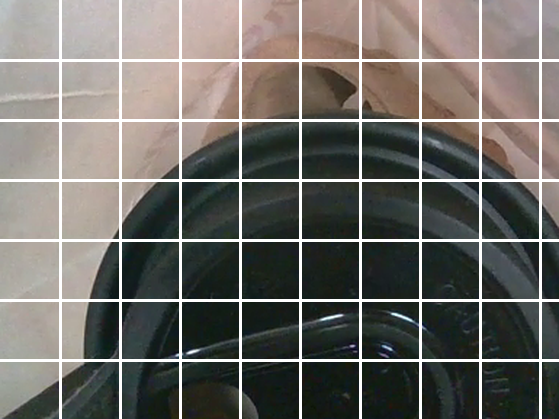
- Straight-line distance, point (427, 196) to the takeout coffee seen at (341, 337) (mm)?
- 24 mm.
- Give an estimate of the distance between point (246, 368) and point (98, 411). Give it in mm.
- 22 mm.
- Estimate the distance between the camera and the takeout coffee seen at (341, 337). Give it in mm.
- 85 mm.
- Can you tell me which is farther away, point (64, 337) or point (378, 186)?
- Point (64, 337).
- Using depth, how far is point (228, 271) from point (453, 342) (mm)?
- 36 mm.
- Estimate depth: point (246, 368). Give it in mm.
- 88 mm.
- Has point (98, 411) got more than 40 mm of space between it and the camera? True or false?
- True.
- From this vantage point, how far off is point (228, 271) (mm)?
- 85 mm.
